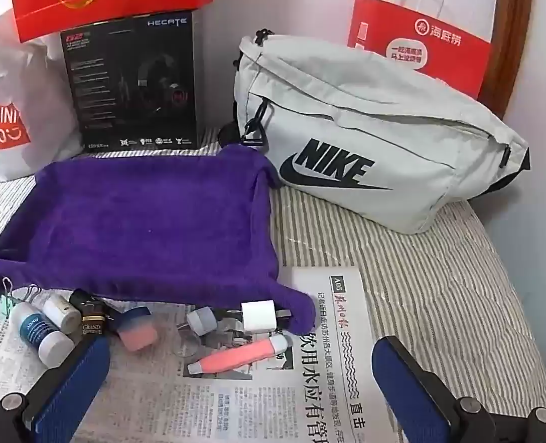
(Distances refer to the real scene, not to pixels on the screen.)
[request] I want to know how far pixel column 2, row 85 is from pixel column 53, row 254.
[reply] About 0.266 meters apart.
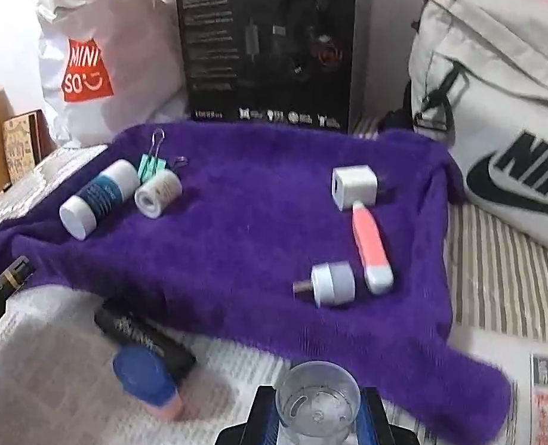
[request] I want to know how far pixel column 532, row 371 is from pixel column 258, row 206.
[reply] About 0.234 meters apart.
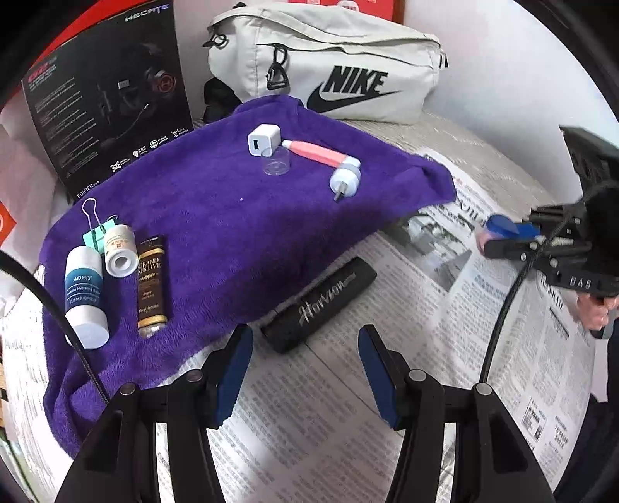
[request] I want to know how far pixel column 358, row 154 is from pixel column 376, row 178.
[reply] About 0.035 meters apart.
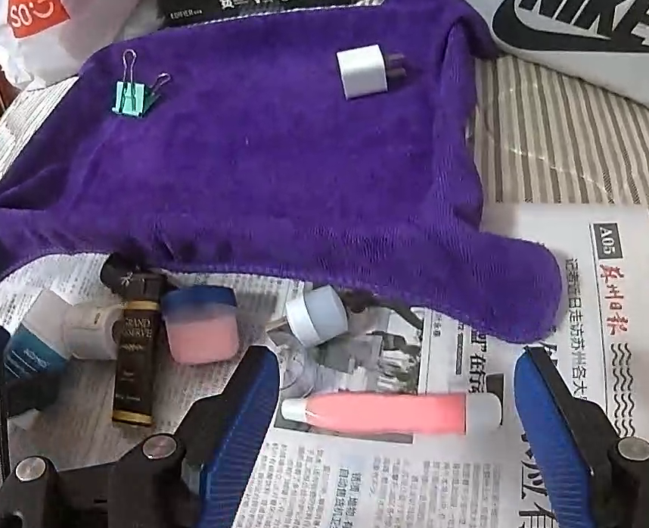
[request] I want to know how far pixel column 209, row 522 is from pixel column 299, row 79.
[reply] About 0.309 meters apart.
